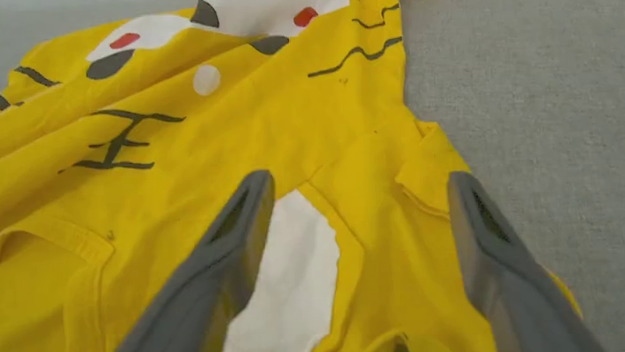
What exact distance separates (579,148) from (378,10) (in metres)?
0.173

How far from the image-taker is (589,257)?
0.175m

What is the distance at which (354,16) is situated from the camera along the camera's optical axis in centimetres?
31.2

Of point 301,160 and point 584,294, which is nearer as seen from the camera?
point 584,294

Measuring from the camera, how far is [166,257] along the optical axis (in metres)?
0.216

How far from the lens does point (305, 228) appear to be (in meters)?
0.208

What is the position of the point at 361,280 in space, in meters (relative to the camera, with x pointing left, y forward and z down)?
(-0.020, 0.181, 0.042)

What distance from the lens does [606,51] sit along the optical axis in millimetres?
251

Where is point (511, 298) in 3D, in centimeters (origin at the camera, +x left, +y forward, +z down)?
(-3.3, 7.3, 2.1)

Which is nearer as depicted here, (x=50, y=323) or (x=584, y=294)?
(x=584, y=294)

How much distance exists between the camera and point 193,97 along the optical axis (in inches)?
10.88

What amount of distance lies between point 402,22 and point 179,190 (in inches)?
7.79

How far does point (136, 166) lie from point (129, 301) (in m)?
0.084

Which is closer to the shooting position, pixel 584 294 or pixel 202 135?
pixel 584 294

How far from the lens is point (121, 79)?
0.892 ft

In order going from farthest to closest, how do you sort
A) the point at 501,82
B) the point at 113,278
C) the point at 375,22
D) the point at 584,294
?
the point at 375,22 > the point at 501,82 > the point at 113,278 > the point at 584,294

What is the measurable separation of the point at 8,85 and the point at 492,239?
359 millimetres

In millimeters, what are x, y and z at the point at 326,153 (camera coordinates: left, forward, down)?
(-8, 238, -12)

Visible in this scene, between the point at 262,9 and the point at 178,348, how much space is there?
0.281 meters

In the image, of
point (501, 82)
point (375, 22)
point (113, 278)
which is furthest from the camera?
point (375, 22)

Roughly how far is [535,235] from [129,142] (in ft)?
0.728

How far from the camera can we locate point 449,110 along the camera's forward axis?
0.244 meters

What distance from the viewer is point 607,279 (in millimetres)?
168
